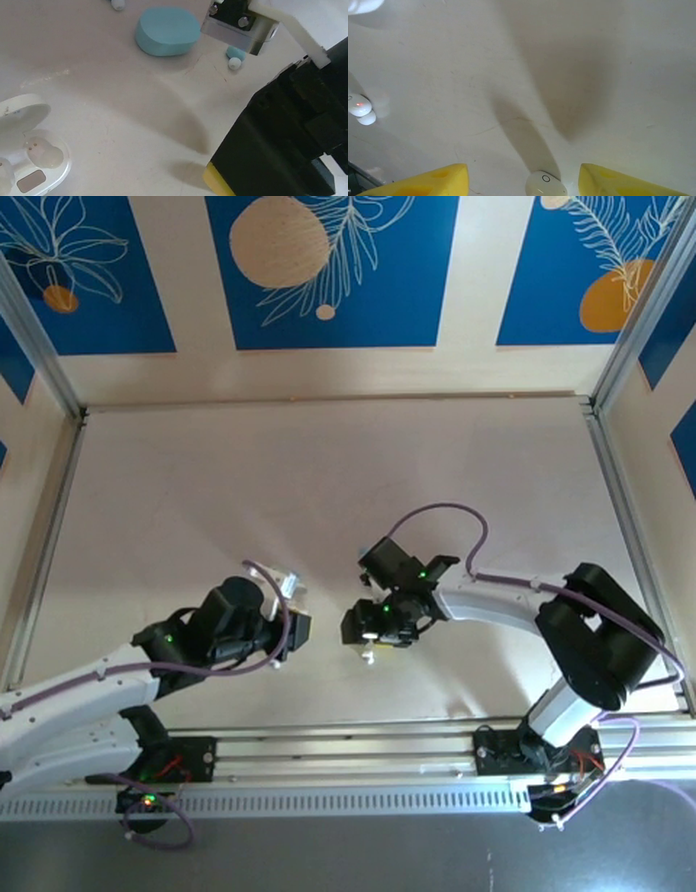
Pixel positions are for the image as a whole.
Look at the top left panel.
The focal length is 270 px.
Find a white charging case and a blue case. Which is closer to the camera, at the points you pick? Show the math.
White charging case: pixel (9, 160), depth ≈ 16.2 cm
Blue case: pixel (169, 29), depth ≈ 23.5 cm
Compare the depths: 16.2 < 23.5
Closer to the camera: white charging case
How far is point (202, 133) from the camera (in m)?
0.240
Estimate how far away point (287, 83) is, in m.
0.137
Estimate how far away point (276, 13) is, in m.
0.146
